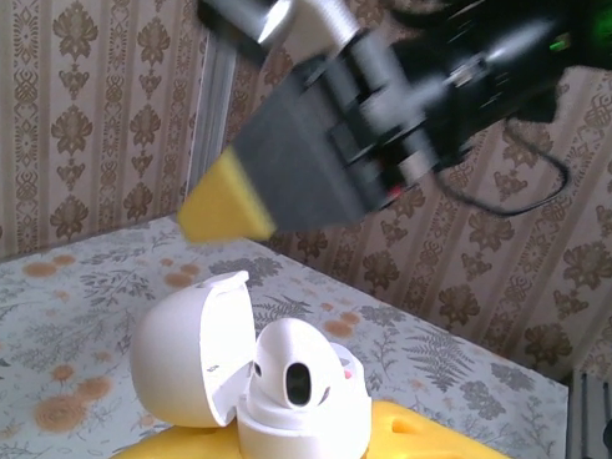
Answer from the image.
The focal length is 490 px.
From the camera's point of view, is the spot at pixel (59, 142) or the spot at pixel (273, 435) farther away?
The spot at pixel (59, 142)

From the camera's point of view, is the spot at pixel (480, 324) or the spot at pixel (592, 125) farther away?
The spot at pixel (480, 324)

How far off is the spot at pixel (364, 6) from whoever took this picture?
762mm

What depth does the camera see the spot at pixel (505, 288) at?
748mm

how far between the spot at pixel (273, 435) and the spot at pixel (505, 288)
752mm

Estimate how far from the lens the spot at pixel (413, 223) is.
796mm

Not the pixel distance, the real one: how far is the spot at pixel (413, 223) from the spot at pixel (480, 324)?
195mm

